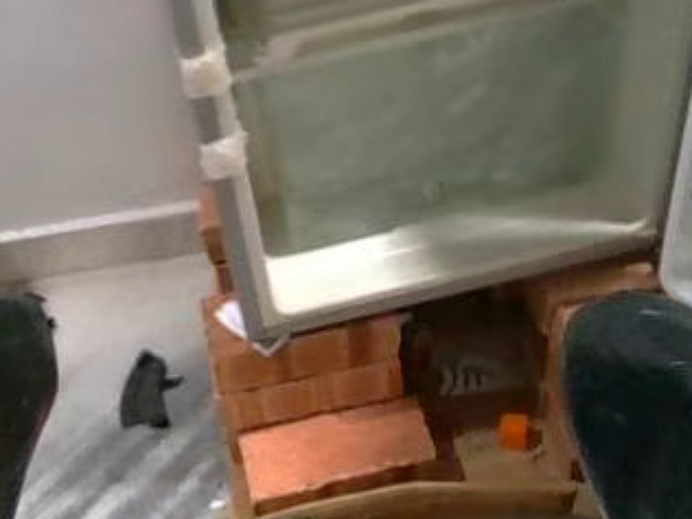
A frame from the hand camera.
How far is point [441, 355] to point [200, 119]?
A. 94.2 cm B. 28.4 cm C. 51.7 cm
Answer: C
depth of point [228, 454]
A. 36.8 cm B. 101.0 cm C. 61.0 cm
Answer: B
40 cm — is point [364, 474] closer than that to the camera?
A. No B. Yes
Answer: A
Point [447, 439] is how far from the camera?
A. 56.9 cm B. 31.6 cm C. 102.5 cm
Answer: C
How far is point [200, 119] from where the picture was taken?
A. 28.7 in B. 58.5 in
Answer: A
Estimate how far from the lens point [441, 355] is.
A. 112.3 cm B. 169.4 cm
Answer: A
